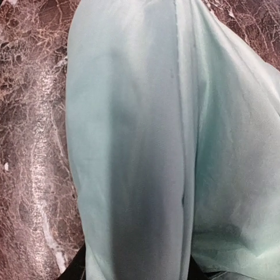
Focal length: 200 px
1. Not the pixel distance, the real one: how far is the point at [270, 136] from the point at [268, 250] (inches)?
Close to 3.2 inches.
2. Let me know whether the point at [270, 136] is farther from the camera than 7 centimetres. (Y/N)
Y
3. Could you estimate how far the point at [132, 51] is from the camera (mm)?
I'd say 117 millimetres.
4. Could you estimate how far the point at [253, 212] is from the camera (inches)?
I'd say 4.3 inches.
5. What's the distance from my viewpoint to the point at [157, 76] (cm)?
Somewhere near 11.3 centimetres.
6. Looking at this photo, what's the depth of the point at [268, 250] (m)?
0.107 metres from the camera.
